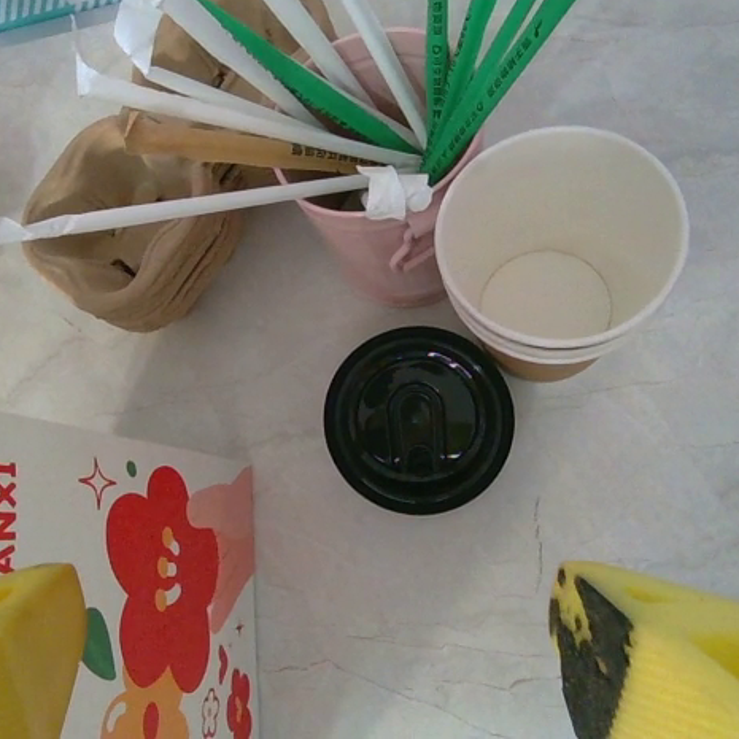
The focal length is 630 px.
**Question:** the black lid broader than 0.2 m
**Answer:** nope

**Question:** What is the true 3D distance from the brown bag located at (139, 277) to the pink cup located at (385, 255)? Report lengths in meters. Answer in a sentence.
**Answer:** The brown bag located at (139, 277) and the pink cup located at (385, 255) sit about 0.128 m from each other.

